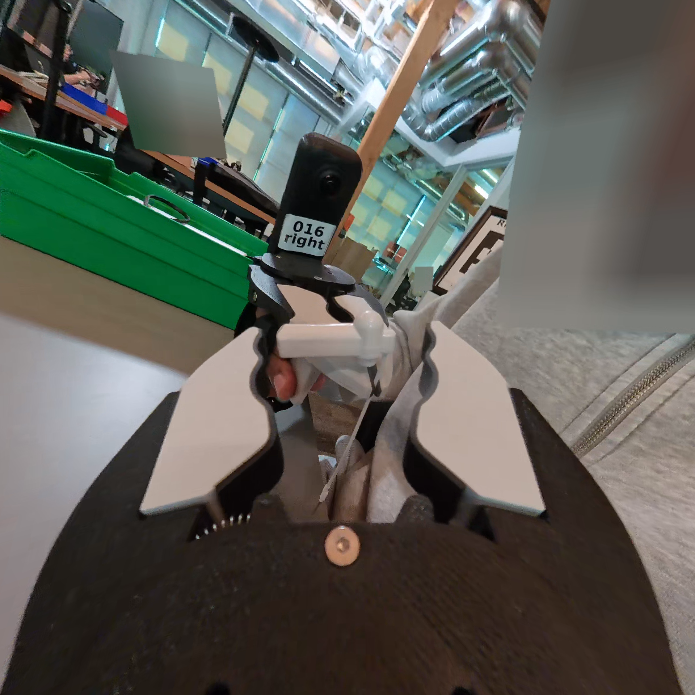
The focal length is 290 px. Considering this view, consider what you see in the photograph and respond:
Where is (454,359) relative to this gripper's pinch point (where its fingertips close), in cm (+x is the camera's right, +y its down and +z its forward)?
(3.9, 1.4, -4.3)

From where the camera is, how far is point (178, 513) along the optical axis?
0.059m

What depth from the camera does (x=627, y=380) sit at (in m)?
0.181

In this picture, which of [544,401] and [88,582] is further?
[544,401]

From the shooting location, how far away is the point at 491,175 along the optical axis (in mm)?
3791

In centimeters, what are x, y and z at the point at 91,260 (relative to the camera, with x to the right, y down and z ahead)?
(-29.5, -10.1, 33.6)

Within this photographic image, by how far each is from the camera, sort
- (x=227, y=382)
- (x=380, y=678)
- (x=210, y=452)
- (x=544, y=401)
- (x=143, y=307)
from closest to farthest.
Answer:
(x=380, y=678), (x=210, y=452), (x=227, y=382), (x=544, y=401), (x=143, y=307)

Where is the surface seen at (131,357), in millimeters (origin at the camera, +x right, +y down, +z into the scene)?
(-193, 9, 261)

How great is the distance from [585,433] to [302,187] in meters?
0.244

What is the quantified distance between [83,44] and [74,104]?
8.409 feet

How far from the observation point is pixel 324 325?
0.121 metres

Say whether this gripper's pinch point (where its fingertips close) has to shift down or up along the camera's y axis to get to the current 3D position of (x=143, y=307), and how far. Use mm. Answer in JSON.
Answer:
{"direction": "up", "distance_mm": 36}

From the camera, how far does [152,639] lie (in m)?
0.040

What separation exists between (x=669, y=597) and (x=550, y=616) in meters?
0.148

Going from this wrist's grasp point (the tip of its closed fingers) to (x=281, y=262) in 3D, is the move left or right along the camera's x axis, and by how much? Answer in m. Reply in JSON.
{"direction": "left", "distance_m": 0.046}

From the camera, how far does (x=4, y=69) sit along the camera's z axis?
72.19 inches

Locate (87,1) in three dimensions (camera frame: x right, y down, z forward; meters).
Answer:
(-3.382, -4.504, 3.797)

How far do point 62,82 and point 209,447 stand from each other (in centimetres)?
461.5

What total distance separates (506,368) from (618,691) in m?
0.217

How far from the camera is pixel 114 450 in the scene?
7.21 inches

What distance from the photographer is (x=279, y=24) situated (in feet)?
12.642

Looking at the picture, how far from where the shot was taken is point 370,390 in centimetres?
13.1

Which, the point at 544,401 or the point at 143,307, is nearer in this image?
the point at 544,401

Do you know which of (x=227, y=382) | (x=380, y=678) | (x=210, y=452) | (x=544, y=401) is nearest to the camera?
(x=380, y=678)

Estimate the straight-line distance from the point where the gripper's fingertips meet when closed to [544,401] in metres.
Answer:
0.161

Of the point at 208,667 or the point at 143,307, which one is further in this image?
the point at 143,307

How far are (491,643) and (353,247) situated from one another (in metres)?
4.699
